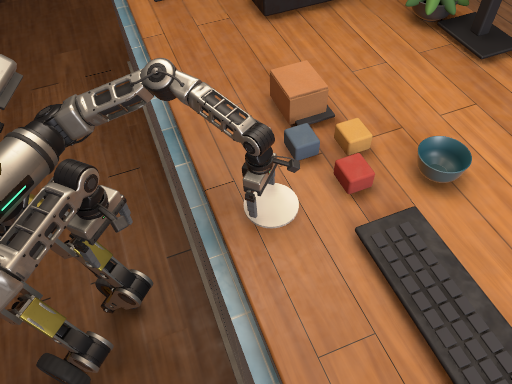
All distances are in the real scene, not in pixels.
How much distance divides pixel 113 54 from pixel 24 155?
242.0 centimetres

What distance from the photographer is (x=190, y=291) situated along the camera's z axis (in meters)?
1.936

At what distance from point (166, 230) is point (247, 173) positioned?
121.1 cm

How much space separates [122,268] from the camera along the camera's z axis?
144.3cm

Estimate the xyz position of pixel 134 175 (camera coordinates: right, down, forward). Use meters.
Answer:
(-0.676, -0.092, 2.389)

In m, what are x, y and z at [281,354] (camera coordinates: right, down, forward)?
(0.055, 0.349, 0.922)

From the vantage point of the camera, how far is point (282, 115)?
4.596 feet

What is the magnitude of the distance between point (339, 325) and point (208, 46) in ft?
3.864

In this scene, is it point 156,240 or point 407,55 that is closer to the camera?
point 407,55

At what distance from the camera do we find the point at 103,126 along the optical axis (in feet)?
8.707

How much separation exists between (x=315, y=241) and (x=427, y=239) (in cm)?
27.1

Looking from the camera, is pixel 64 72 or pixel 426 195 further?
pixel 64 72

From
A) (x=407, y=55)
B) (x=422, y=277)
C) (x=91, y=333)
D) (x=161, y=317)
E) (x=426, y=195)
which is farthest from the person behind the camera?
(x=161, y=317)

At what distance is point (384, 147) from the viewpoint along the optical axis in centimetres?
129.3

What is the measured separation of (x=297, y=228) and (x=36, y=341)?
1.361 m

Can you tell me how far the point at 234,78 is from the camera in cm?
153.4

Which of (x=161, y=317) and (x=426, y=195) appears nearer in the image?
(x=426, y=195)

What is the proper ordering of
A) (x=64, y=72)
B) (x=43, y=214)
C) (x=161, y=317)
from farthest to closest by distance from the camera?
(x=64, y=72) > (x=161, y=317) > (x=43, y=214)

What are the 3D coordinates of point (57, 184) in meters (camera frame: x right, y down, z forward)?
(-0.348, -0.013, 0.752)

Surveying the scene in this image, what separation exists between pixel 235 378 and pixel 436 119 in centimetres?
118.4

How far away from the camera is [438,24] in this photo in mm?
1661

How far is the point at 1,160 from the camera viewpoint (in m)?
0.941

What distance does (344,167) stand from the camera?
1169 mm
